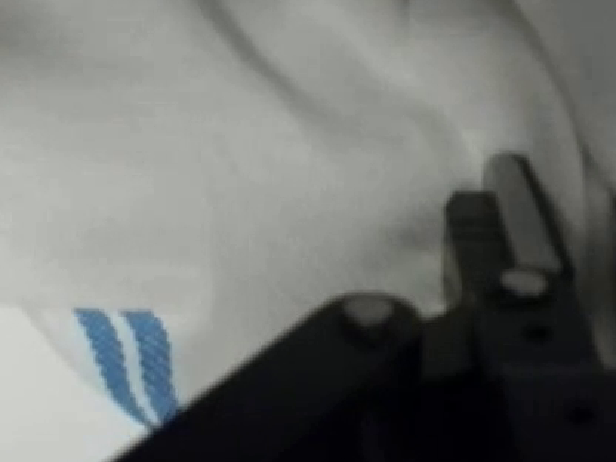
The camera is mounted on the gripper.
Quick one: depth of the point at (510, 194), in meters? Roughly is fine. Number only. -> 0.15
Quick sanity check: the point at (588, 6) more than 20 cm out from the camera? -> no
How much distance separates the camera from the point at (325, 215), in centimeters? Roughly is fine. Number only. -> 17
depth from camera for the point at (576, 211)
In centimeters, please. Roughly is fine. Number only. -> 16
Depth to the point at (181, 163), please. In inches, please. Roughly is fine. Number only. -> 7
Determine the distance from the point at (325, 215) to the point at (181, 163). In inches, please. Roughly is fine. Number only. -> 1
